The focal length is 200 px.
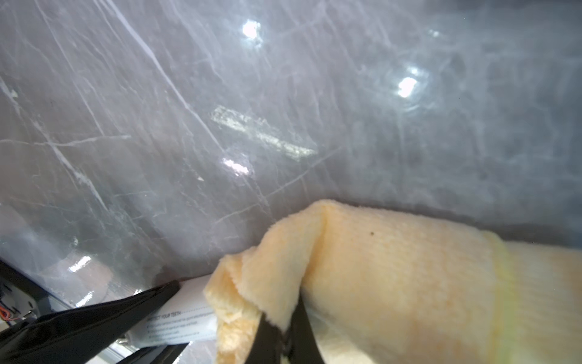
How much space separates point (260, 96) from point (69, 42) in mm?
106

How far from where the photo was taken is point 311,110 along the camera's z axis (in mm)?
80

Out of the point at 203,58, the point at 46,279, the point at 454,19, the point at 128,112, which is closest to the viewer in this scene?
the point at 454,19

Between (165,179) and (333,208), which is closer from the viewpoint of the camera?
(333,208)

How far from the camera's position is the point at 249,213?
0.347 feet

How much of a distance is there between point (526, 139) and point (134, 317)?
185 millimetres

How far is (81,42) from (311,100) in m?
0.119

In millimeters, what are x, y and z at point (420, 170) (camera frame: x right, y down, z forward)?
(50, -3, 76)

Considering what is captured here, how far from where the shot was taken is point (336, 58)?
0.237 ft

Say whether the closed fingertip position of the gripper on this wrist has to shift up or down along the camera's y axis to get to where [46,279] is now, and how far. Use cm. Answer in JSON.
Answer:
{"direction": "down", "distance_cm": 4.7}

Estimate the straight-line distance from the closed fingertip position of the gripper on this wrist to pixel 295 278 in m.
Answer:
0.025

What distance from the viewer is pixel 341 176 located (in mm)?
86

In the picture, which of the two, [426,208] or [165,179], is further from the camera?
[165,179]

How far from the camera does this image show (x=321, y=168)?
0.285ft

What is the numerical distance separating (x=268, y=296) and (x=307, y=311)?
0.022m

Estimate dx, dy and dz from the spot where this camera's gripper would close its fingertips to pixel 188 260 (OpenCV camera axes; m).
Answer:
(-0.063, -0.001, 0.038)

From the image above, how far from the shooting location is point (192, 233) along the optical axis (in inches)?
4.84

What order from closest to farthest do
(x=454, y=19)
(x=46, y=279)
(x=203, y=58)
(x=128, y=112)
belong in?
(x=454, y=19) → (x=203, y=58) → (x=128, y=112) → (x=46, y=279)

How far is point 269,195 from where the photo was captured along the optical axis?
0.099m

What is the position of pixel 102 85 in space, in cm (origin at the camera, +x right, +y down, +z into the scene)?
(-9.5, -4.5, 10.6)

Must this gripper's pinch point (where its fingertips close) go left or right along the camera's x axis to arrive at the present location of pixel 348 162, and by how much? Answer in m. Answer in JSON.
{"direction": "right", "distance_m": 0.025}

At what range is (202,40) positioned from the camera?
0.274 feet

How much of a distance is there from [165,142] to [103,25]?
0.178 feet

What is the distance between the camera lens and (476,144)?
0.069 metres

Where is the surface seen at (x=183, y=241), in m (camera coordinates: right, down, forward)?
(-0.064, 0.037, 0.128)

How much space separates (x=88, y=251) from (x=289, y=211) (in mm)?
181
